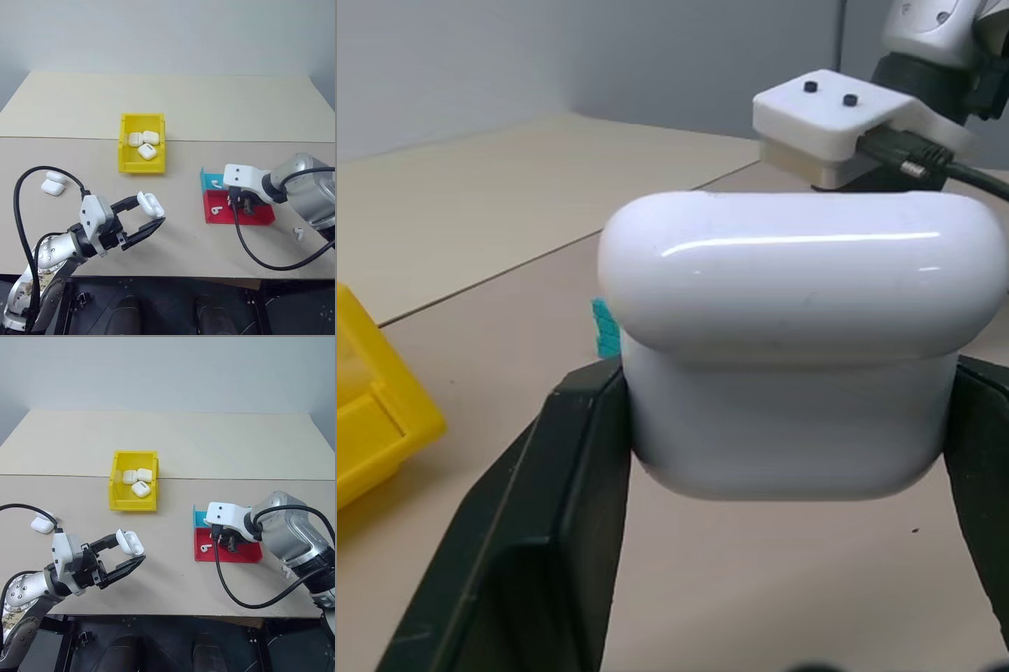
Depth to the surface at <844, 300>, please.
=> Around 6.8 cm.
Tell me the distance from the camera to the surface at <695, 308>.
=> The camera is 6.9 cm from the surface at <695, 308>.
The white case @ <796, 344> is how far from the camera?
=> Around 7.1 cm.
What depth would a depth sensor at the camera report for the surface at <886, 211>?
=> Roughly 7.0 cm from the viewpoint.
